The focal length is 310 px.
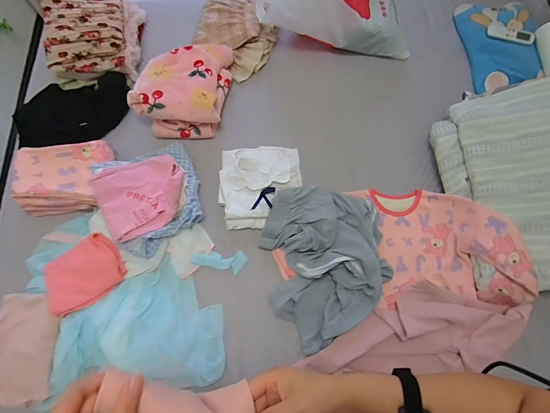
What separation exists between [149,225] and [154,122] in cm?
35.0

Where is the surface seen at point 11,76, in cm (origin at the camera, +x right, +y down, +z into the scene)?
(-137.7, -68.0, 159.9)

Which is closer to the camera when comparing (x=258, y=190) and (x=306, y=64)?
(x=258, y=190)

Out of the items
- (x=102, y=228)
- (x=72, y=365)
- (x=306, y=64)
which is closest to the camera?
(x=72, y=365)

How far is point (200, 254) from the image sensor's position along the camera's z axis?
0.87m

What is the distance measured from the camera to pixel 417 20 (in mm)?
1148

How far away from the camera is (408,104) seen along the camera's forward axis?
1.08 m

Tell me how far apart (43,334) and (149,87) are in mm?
722

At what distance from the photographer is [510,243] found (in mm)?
785

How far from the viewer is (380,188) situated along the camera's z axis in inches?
39.58

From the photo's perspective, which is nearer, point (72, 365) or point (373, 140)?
point (72, 365)

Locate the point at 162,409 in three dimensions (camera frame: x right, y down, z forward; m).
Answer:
(-0.112, 0.200, 0.303)

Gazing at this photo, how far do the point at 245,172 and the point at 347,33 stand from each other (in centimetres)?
57.4

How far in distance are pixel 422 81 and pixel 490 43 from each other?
0.823 feet

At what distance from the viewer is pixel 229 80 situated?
3.415ft

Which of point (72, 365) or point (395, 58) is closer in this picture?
point (72, 365)

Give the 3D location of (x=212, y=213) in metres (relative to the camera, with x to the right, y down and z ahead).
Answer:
(-0.187, 0.020, 0.917)

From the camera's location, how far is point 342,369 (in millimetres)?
759

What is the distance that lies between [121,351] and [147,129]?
26.19 inches

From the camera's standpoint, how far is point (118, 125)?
1019 mm

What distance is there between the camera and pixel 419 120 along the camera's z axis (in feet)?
3.42

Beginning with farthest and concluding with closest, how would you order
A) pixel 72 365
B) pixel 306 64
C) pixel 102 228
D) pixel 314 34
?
pixel 306 64
pixel 314 34
pixel 102 228
pixel 72 365

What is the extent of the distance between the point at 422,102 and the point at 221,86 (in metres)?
0.69
